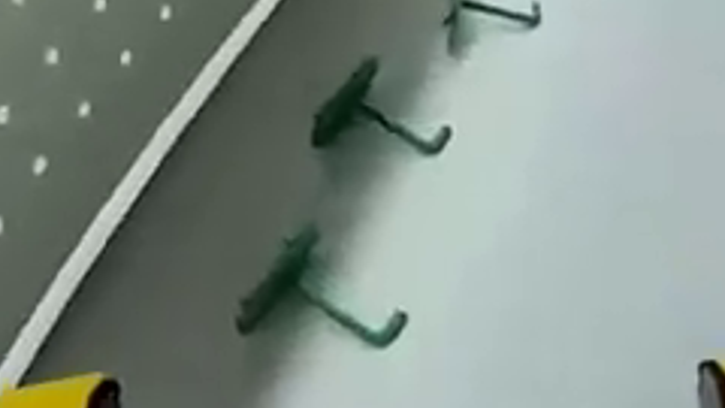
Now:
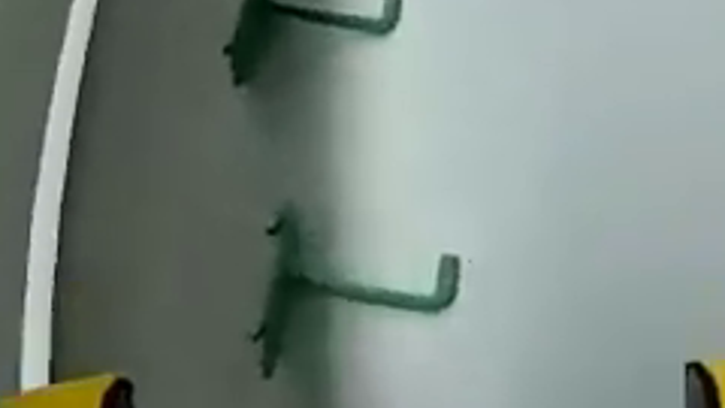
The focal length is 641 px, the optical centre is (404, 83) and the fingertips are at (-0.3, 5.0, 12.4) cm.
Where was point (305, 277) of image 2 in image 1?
[297, 282]
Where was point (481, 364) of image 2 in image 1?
[393, 396]
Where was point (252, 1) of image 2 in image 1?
[346, 94]
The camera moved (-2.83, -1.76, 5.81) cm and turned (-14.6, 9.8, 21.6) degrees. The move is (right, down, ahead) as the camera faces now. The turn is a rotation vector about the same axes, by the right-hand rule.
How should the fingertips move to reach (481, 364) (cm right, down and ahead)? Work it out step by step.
Match in image 1: (393, 396)
Lens distortion: large, but it has little effect on this depth
Corrected for the turn = (393, 396) rotated by (14.6, -9.8, -21.6) degrees = (368, 220)
Shift in y = 220 - 364 = -144 px
Pixels from centre = 220 - 83 = 137 px
Depth = (focal length · move down - pixels from centre · move ahead) / shift = (641 · (-1.76) - 137 · 5.81) / (-144) = (-1128.16 - 795.97) / (-144) = -1924.13 / (-144) = 13.4 cm
Right of the camera ≈ 1.7 cm
Down from the camera ≈ 6.3 cm
From the fingertips = (right, down, depth) - fingertips = (1.7, 6.3, 13.4) - (-0.3, 5.0, 12.4) = (2.0, 1.3, 1.0) cm
If I closed now, would that point be between the fingertips? maybe
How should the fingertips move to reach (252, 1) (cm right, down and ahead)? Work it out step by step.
Match in image 1: (346, 94)
Lens distortion: too large to triangulate
Depth ≈ 17.5 cm
Right of the camera ≈ -4.3 cm
Down from the camera ≈ -2.3 cm
From the fingertips = (right, down, depth) - fingertips = (-4.3, -2.3, 17.5) - (-0.3, 5.0, 12.4) = (-4.0, -7.3, 5.1) cm
If I closed now, would that point be between the fingertips? no
